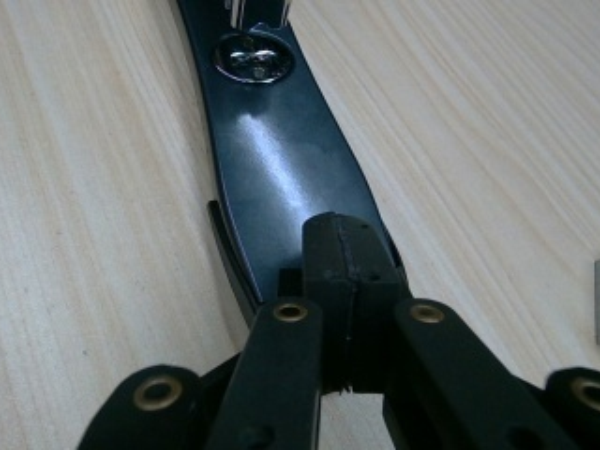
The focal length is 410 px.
the spot at pixel 353,195 depth	12.4 cm
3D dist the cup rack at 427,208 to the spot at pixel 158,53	no cup rack in view
